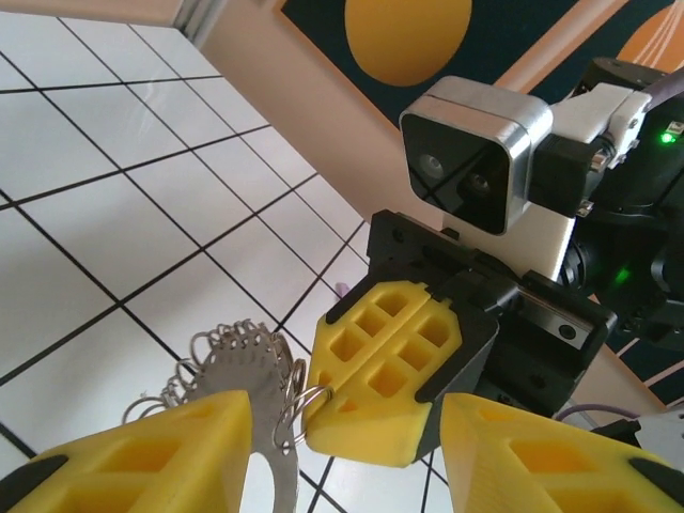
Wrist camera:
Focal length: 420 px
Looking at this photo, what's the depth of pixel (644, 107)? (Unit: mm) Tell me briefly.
Looks like 130 mm.
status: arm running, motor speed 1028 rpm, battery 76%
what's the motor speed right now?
1028 rpm
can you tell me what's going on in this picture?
a robot arm with a camera and yellow gripper fingers is by a flat metal piece with wire rings, over a white tiled surface, with another pair of yellow fingers in the foreground.
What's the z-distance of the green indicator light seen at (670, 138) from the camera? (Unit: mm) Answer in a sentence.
The green indicator light seen at (670, 138) sits about 171 mm away.
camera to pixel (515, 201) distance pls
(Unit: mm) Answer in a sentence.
It's 133 mm away.
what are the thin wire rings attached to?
they're hooked along the edge of a flat grey metal piece.
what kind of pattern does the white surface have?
it has a grid of dark lines that makes it look like square tiles.
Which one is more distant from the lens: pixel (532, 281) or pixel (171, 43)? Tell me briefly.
pixel (171, 43)
